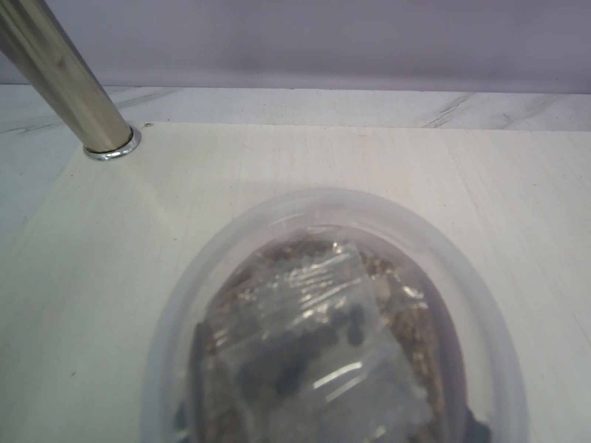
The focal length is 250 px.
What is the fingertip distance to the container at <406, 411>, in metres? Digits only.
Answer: 0.043
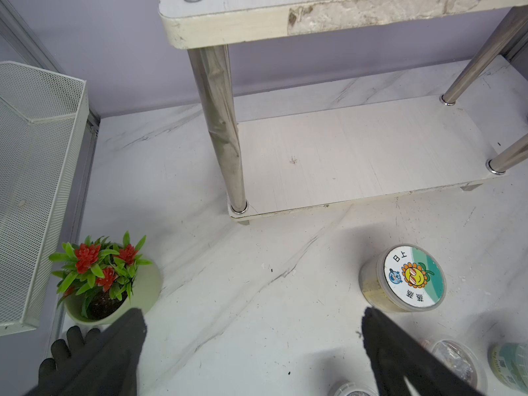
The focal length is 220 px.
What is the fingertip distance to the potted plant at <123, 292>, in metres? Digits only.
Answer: 0.275
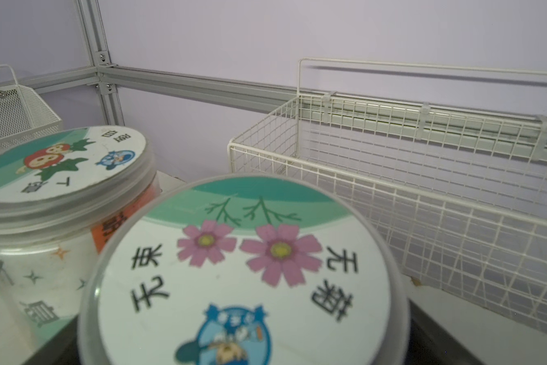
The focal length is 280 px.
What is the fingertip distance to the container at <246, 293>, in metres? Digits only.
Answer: 0.032
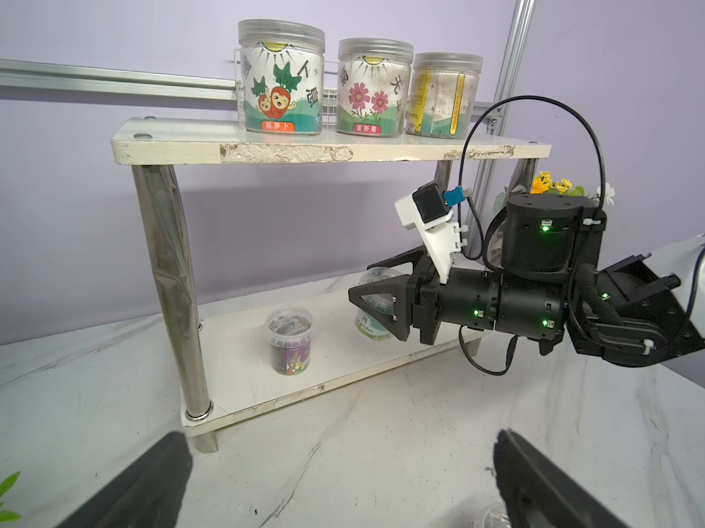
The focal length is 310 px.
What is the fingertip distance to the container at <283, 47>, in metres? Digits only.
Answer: 0.304
